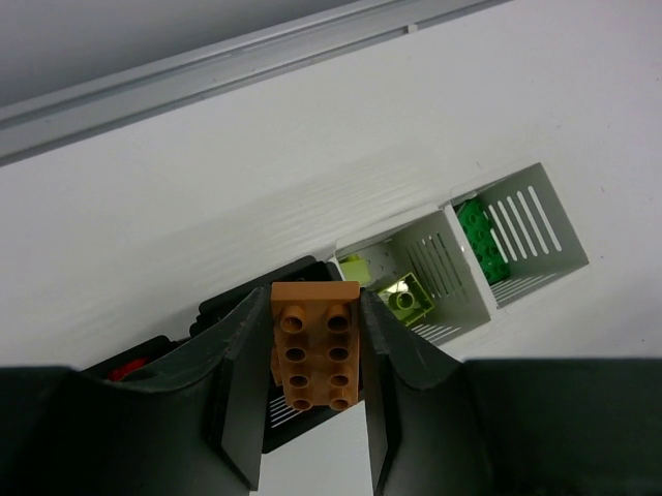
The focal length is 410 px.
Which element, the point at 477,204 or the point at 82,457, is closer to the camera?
the point at 82,457

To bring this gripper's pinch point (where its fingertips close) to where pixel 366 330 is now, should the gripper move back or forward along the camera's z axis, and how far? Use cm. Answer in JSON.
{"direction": "back", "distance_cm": 3.9}

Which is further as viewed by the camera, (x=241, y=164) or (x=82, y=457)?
(x=241, y=164)

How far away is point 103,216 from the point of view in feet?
1.02

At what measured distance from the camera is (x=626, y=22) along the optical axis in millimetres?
443

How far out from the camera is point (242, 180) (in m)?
0.34

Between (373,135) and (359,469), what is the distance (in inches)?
11.03

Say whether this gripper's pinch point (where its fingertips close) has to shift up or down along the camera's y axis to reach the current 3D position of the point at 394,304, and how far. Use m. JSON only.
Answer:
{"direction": "down", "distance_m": 0.022}

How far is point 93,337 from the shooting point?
0.30m

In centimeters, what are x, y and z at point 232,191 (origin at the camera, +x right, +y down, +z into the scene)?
(-8.4, -4.7, 33.3)

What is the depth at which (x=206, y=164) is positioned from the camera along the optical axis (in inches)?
13.11

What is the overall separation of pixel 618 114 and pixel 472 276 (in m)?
0.32

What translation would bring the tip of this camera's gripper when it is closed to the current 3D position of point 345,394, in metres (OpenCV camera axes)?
(0.011, 0.041, 0.016)

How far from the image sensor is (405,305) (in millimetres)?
301

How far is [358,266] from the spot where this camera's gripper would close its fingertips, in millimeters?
161

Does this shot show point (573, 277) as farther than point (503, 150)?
No

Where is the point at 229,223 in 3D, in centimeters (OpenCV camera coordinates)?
(-8.6, -2.0, 32.9)

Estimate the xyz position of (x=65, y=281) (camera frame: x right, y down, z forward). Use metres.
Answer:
(-0.201, 0.025, 0.300)

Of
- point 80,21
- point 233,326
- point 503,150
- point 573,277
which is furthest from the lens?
point 503,150

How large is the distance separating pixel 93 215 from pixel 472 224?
297 millimetres

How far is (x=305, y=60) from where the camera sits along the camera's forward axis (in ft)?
1.20

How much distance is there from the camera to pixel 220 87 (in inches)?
13.74

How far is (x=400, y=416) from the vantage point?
6.3cm

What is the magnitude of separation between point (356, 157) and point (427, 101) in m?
0.09

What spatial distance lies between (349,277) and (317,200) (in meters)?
0.08

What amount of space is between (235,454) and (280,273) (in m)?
0.14

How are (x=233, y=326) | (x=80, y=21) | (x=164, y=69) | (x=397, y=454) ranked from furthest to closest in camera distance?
(x=164, y=69) > (x=80, y=21) > (x=233, y=326) > (x=397, y=454)
